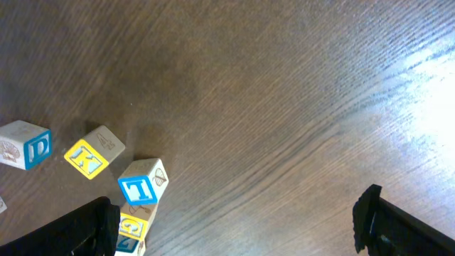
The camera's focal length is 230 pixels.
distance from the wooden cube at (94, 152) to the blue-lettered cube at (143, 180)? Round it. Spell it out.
two inches
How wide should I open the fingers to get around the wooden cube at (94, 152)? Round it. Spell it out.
one inch
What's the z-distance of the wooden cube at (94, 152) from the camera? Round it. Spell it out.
eight inches
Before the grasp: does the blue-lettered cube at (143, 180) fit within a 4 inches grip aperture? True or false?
true
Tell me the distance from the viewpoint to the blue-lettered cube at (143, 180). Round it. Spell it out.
eight inches
